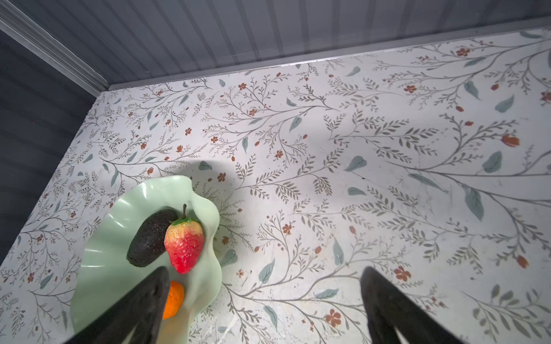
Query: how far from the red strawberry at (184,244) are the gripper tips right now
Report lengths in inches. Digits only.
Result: 8.0
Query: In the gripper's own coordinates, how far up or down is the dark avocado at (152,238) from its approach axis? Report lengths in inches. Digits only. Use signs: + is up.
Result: -4.9
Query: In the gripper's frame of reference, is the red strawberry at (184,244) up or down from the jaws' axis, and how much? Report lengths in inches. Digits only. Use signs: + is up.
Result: -4.6
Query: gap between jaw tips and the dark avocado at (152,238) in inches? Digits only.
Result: 9.8
